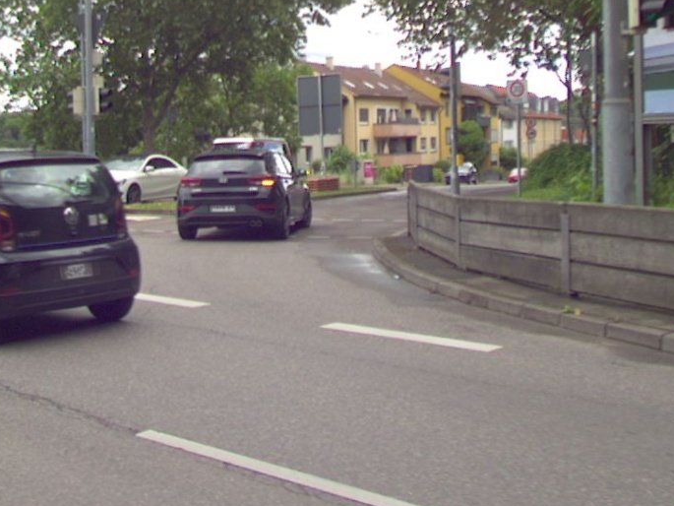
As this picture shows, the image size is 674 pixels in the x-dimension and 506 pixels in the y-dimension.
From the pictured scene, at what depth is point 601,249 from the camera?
8326mm

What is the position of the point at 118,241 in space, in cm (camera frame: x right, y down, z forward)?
(-152, -7, 670)

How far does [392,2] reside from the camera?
34.2 metres

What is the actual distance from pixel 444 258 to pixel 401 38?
2201cm

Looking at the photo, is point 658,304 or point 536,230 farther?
point 536,230

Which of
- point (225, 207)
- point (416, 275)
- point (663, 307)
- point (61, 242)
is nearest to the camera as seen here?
point (61, 242)

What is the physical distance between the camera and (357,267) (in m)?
11.7

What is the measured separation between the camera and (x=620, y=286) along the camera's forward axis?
8232 millimetres

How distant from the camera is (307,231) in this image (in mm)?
16941

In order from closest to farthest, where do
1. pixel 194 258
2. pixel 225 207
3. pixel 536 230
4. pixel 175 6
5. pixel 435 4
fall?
pixel 194 258
pixel 536 230
pixel 225 207
pixel 435 4
pixel 175 6

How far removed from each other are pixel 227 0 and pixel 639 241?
1295 inches

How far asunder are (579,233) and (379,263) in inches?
151

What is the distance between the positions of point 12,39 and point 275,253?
36846mm

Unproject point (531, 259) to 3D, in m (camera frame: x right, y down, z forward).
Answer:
(1.76, 0.04, 9.34)

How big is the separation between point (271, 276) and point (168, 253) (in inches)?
151

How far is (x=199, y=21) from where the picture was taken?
38200 mm

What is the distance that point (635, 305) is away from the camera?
26.0 ft

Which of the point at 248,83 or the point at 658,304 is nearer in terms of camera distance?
the point at 658,304

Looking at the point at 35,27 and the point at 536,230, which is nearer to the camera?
the point at 536,230

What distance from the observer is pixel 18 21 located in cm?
4399

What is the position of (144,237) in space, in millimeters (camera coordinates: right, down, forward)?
(-1375, -100, 6880)

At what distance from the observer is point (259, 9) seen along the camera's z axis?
3847 cm

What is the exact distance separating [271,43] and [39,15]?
465 inches
